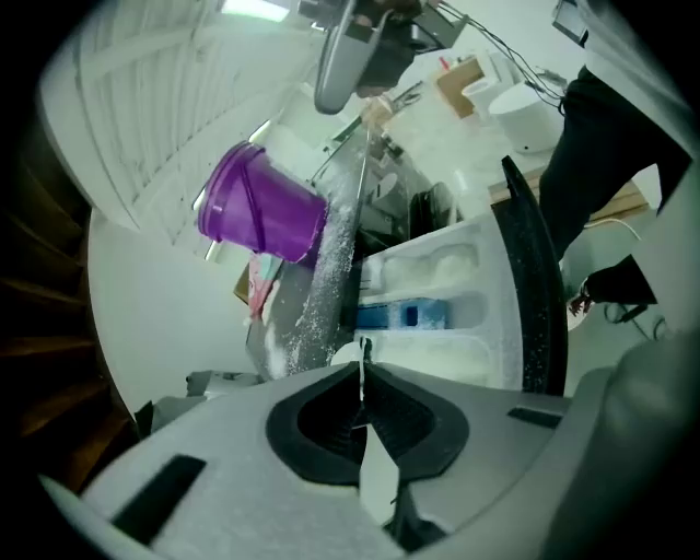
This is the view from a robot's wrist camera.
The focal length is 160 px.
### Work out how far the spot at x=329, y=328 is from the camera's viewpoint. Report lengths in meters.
Around 0.137m.

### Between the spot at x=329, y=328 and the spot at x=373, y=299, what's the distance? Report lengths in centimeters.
6.8cm

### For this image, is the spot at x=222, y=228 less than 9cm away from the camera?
No.

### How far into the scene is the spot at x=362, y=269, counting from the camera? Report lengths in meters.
Looks like 0.203m.

